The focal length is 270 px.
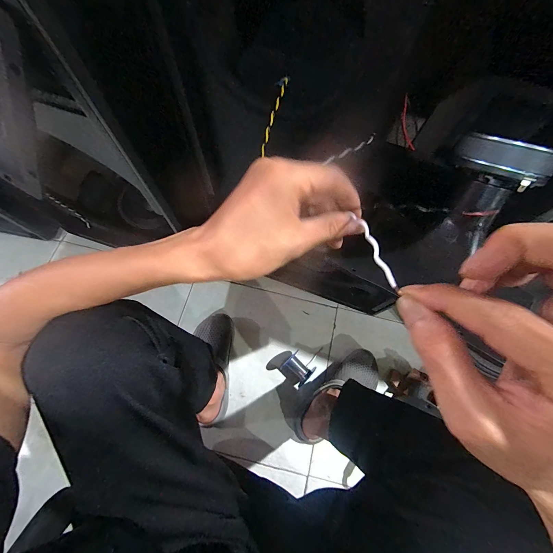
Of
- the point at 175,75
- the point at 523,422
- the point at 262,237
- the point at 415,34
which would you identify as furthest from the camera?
the point at 415,34

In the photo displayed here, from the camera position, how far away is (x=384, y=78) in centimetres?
34.1

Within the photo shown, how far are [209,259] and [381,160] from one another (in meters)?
0.313

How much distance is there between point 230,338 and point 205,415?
0.175 metres

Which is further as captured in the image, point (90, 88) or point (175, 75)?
point (175, 75)

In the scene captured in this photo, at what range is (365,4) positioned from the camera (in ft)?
0.967

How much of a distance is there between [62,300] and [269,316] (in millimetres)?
528

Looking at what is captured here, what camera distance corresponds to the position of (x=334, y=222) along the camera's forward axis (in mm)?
204

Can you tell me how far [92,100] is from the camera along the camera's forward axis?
0.255 m

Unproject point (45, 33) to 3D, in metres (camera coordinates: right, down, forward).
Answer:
(-0.171, -0.180, 0.201)

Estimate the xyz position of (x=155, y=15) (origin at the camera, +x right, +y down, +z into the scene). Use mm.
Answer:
(-104, -225, 234)

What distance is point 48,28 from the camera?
0.198m

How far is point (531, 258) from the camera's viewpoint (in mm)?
106

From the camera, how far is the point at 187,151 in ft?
1.162

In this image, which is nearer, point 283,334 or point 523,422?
point 523,422

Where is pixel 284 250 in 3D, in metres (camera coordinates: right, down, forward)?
(0.006, -0.019, 0.194)

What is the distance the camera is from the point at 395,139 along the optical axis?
0.367 m

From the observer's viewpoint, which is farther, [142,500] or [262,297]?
[262,297]

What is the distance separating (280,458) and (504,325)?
65.8cm

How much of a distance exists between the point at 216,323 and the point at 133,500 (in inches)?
15.58

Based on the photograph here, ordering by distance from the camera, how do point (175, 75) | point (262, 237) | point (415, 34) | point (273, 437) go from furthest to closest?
point (273, 437) > point (415, 34) > point (175, 75) > point (262, 237)

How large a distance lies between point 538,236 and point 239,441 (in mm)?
685

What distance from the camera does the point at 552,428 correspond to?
0.338 feet
